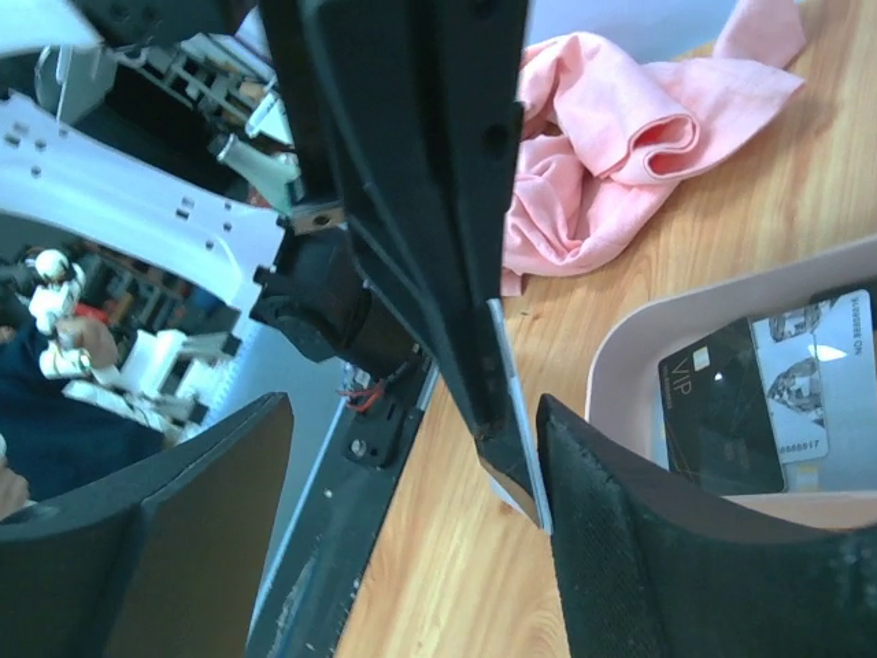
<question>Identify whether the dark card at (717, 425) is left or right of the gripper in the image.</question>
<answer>right</answer>
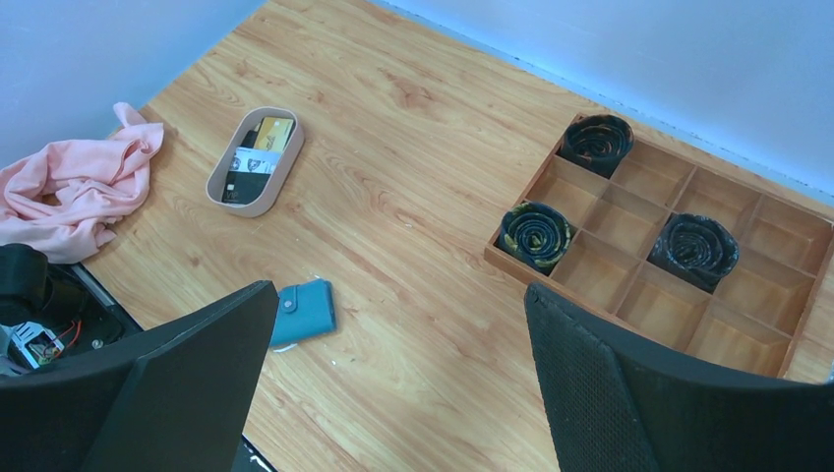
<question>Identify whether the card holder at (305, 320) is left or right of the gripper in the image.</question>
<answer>left</answer>
